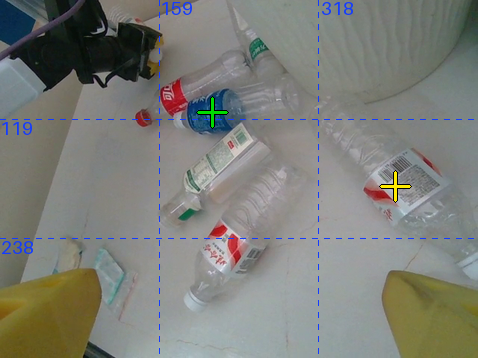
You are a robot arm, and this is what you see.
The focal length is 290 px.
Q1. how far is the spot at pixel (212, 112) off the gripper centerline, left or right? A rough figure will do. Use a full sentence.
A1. The left-right offset of the spot at pixel (212, 112) with respect to the end effector is 4 centimeters to the left.

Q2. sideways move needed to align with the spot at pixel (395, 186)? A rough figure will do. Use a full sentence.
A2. Seen from the wrist camera, the spot at pixel (395, 186) is offset from the fingertips by 14 centimeters to the right.

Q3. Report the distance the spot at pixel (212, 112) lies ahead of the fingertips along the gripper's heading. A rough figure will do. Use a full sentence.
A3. Measured along the approach axis, the fingertips are short of the spot at pixel (212, 112) by 35 centimeters.

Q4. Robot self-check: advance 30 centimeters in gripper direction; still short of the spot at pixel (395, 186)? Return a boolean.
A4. false

